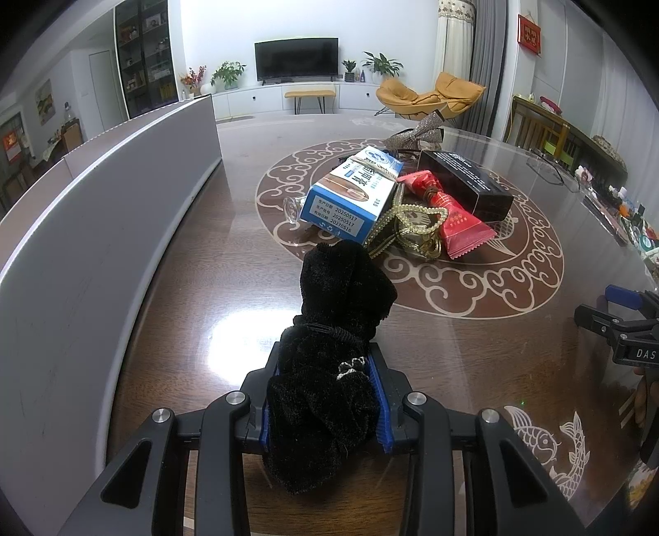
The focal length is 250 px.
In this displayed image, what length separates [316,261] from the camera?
0.369 ft

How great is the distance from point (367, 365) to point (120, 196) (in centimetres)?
18.1

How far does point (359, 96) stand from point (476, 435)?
117.59 inches

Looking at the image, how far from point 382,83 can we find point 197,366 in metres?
2.501

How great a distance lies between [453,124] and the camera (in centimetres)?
210.2

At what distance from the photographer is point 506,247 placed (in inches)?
7.88

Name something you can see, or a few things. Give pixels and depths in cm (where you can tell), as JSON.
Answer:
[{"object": "glittery bow", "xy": [417, 133], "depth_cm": 27.2}, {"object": "black velvet scrunchie", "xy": [329, 329], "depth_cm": 10.5}, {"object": "red snack packet", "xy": [453, 216], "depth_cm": 18.3}, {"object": "black box", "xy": [470, 181], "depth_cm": 20.6}, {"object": "grey bin wall", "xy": [102, 215]}]

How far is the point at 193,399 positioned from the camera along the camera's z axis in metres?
0.119

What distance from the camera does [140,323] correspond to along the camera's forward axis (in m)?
0.149

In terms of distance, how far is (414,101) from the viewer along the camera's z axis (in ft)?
4.931

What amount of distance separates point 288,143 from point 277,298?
305 mm

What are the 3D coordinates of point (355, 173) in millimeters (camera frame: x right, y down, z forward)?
(24, -84, 173)

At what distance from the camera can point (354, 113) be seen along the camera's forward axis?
89.68 inches

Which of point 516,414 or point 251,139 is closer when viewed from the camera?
point 516,414

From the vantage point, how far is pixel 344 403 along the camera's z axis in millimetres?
83

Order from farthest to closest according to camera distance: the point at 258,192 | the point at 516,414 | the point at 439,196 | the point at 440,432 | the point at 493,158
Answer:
the point at 493,158 > the point at 258,192 > the point at 439,196 > the point at 516,414 > the point at 440,432

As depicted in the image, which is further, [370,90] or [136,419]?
[370,90]

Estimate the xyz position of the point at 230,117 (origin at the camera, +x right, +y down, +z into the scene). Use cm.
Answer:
(-102.6, -189.1, 221.4)
